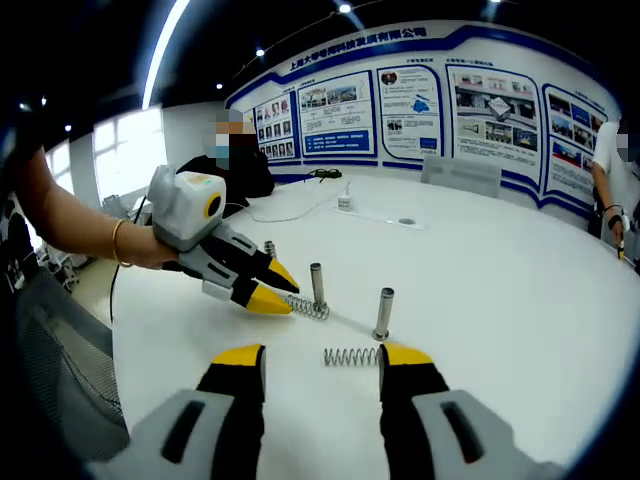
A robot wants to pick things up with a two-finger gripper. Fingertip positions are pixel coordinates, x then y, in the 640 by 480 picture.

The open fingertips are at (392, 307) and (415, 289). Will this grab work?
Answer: No

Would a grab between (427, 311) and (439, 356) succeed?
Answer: No

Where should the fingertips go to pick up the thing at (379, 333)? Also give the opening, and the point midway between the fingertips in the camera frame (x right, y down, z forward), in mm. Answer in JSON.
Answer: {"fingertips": [[370, 335], [395, 301]], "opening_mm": 52, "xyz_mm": [56, 64, 181]}

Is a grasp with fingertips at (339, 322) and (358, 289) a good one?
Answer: No

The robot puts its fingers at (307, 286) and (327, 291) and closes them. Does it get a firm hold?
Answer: Yes

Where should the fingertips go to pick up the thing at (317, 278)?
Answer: [[302, 288], [333, 288]]

